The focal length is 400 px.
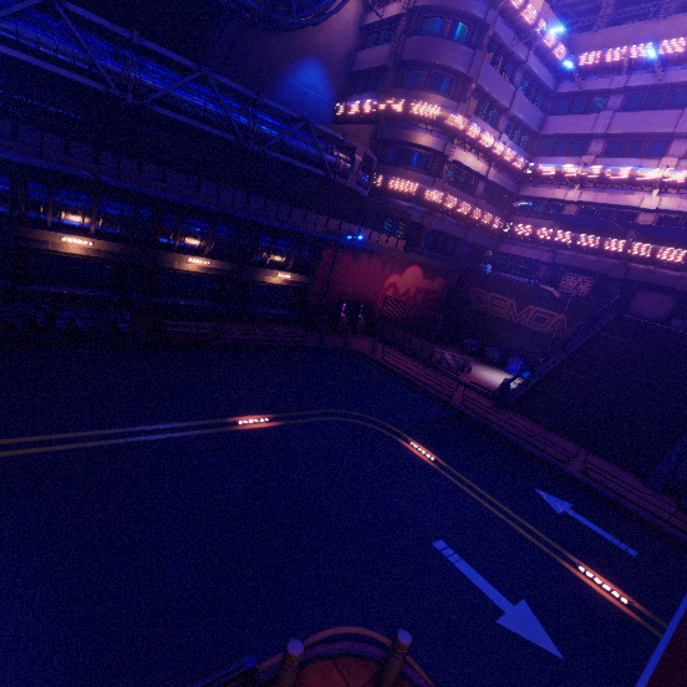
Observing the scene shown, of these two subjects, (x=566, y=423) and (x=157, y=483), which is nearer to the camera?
(x=157, y=483)

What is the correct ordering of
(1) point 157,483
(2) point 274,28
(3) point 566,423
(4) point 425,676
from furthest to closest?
1. (2) point 274,28
2. (3) point 566,423
3. (1) point 157,483
4. (4) point 425,676

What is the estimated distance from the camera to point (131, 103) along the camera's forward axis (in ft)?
50.6

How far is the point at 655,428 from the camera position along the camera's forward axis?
17.8 meters

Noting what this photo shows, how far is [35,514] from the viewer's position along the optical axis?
272 inches

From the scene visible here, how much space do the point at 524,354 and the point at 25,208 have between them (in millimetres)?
29200

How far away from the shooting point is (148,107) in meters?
15.0

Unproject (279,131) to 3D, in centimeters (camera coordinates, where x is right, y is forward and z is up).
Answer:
(-313, 1926, 1022)

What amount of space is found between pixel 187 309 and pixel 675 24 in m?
36.4

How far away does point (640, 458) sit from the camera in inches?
655

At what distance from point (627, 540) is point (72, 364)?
17.7 m

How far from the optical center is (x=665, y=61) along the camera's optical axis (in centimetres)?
2726

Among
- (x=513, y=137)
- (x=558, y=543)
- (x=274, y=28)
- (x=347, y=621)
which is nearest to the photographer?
(x=347, y=621)

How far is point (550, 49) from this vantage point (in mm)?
29512

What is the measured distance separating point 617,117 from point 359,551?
34.6 m

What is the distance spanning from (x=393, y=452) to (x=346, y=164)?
1551 cm

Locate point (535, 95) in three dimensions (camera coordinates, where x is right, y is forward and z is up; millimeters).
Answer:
(14804, 31734, 19183)

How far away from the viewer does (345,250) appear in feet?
81.4

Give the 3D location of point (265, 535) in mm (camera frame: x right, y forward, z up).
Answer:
(-1597, 7998, -3923)

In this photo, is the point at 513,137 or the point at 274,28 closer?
the point at 274,28

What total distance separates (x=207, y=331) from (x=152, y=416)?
685 centimetres

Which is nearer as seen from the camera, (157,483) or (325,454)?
(157,483)

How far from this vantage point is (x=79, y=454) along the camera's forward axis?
28.5 ft
